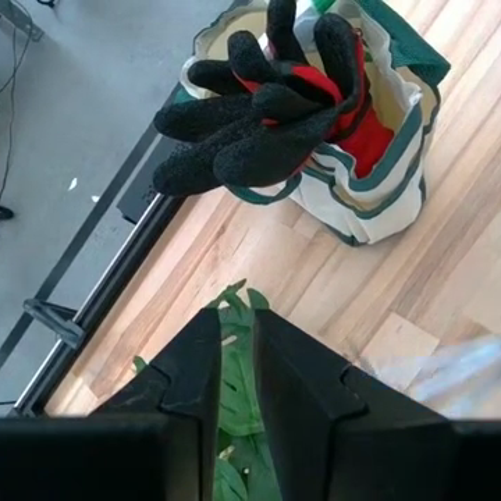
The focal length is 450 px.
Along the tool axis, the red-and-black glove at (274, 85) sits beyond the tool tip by 18.6 cm.
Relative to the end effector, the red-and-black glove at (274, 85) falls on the right.
